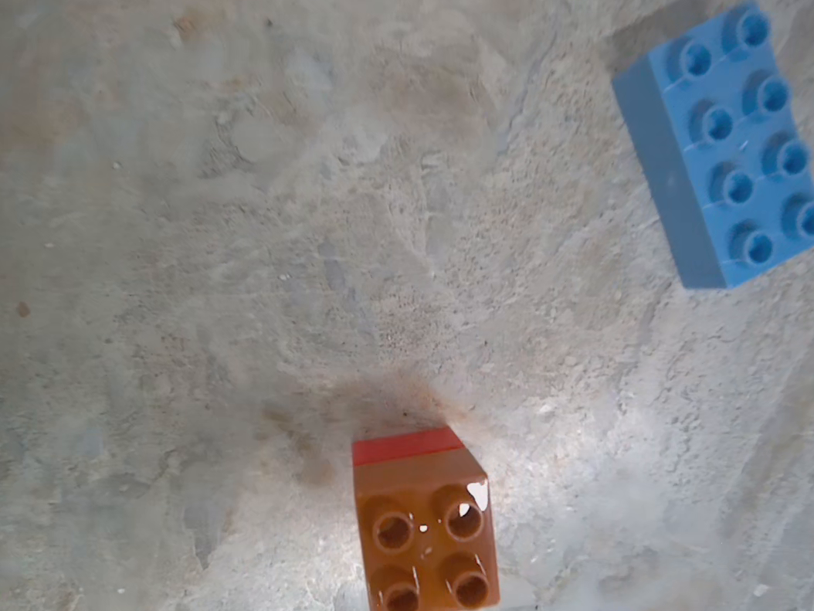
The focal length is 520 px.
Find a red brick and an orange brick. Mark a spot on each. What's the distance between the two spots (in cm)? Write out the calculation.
Red brick: pixel (404, 446), depth: about 14.4 cm
Orange brick: pixel (424, 554), depth: about 11.6 cm
Gap in the image plane: about 1.8 cm
Depth gap = 14.4 - 11.6 = 2.8 cm
Straight-line distance = sqrt(gap in the image plane^2 + depth gap^2) = sqrt(1.8^2 + 2.8^2) = 3.3 cm
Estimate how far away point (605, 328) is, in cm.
15.6
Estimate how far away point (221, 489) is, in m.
0.152
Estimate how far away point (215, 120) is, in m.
0.140
